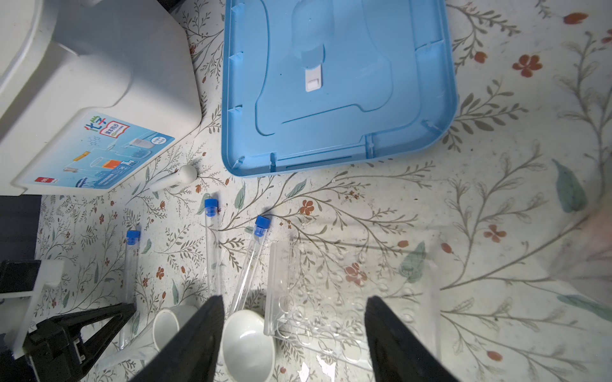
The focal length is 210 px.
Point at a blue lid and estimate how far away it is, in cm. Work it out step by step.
Location: (341, 89)
Edges: (223, 88), (455, 88)
Size in pixels = 455 − 223 = 232 px
Real size ≈ 26.0 cm
Distance = focal length × real size / size in pixels = 210 × 26.0 / 232 = 23.5 cm
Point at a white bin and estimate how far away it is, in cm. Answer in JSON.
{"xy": [100, 100], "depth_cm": 21.7}
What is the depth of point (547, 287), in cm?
14.4
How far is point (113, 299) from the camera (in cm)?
35.0
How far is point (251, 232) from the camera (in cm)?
25.4
